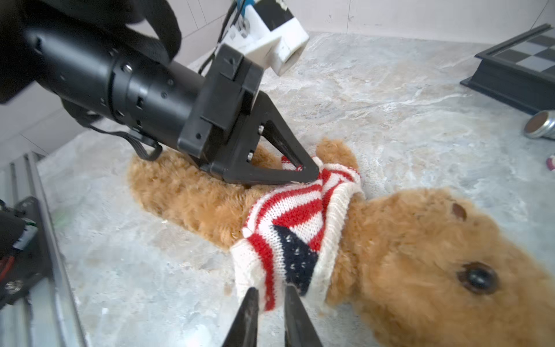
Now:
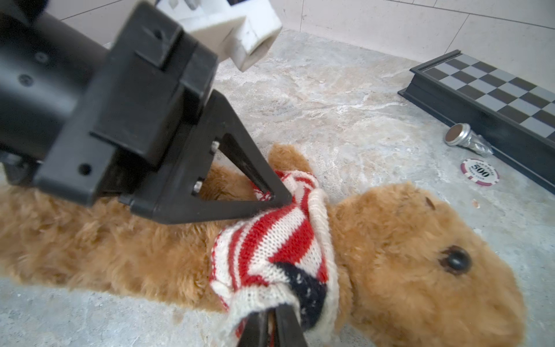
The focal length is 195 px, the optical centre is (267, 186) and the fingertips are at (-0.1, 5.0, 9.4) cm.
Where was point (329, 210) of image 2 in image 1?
[354, 203]
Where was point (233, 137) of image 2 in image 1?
[273, 123]
